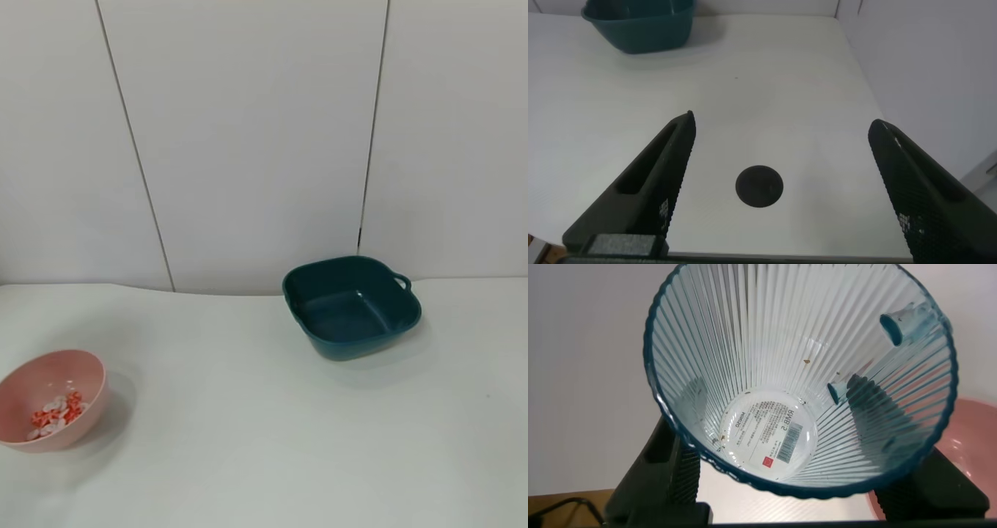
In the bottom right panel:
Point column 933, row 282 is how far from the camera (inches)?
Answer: About 13 in
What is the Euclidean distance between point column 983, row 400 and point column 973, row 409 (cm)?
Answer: About 9 cm
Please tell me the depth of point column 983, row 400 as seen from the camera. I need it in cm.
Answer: About 27 cm
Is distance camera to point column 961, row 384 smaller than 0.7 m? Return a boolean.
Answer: True
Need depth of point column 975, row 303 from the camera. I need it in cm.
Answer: About 30 cm
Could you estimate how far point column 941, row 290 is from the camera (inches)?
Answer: About 12 in
